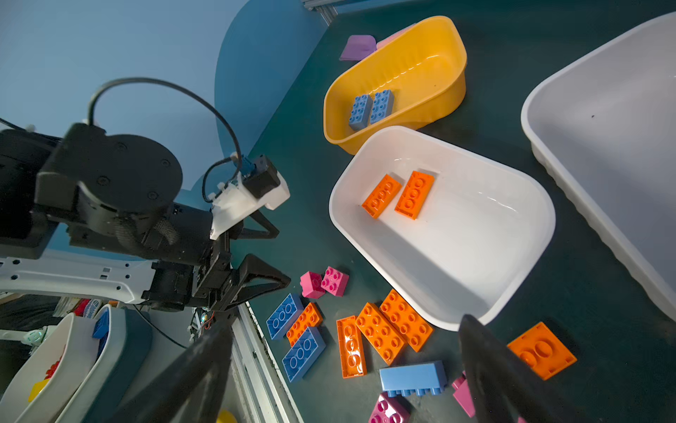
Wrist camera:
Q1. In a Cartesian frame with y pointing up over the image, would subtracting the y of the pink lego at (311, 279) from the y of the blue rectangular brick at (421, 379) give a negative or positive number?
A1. negative

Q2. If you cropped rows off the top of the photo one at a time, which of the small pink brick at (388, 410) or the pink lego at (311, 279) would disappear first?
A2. the pink lego

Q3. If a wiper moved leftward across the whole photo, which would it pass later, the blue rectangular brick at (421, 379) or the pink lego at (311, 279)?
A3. the pink lego

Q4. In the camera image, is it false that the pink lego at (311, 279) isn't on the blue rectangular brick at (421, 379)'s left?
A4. yes

